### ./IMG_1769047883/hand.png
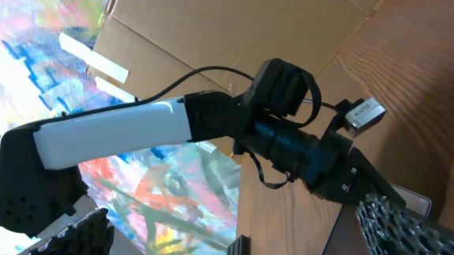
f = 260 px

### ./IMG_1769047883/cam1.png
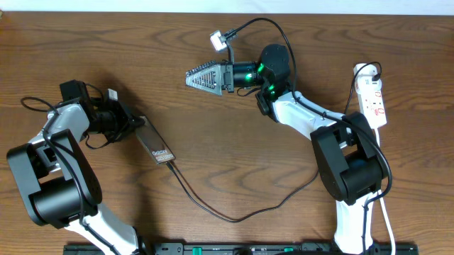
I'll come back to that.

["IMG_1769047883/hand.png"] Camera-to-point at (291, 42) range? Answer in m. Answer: 0.698 metres
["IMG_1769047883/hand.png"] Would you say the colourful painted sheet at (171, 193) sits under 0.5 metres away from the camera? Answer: no
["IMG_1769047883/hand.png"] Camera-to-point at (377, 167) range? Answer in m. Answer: 0.366 metres
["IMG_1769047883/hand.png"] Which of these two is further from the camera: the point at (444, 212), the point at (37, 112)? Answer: the point at (37, 112)
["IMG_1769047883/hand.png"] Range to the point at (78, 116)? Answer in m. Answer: 0.296 metres
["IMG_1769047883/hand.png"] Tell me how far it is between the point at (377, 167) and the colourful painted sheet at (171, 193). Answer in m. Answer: 0.846 metres
